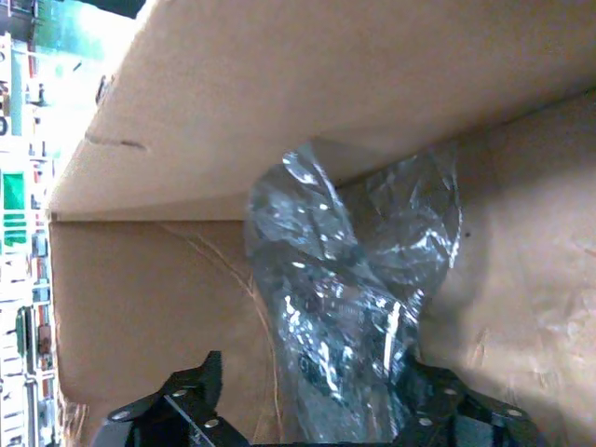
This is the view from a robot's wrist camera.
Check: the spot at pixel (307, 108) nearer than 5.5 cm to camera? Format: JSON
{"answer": false}
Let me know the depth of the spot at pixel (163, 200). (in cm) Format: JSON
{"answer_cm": 20.6}
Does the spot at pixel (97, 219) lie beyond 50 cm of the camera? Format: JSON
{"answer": false}
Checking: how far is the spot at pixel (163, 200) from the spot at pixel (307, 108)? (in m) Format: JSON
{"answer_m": 0.114}
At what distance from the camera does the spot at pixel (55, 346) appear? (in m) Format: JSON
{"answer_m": 0.191}
